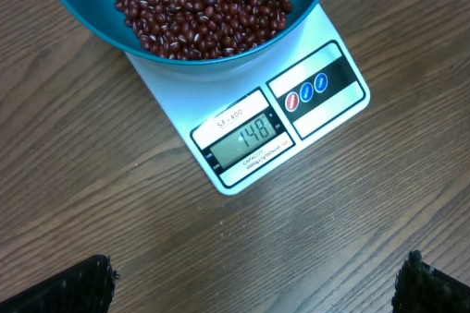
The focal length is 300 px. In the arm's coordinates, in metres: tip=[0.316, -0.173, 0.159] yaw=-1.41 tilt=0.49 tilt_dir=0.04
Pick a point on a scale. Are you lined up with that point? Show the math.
Scale: pixel (334, 102)
Going straight down, the gripper lands at: (246, 211)
Error right in the picture ≈ 0.072 m
Error up in the picture ≈ 0.094 m
Picture right, in the arm's axes = (cos(yaw), sin(yaw)) = (cos(-1.41), sin(-1.41)) = (0.160, -0.987)
Picture up, in the arm's axes = (-sin(yaw), cos(yaw)) = (0.987, 0.160)
Move = error right × picture right + error up × picture up = 0.072 × (0.160, -0.987) + 0.094 × (0.987, 0.160) = (0.104, -0.056) m
Goal = tip + move = (0.316, -0.173) + (0.104, -0.056) = (0.420, -0.229) m
Distance to move = √(0.104² + (-0.056)²) = 0.118 m
Lined up (within 0.02 m)? 0.118 ≥ 0.02, so no
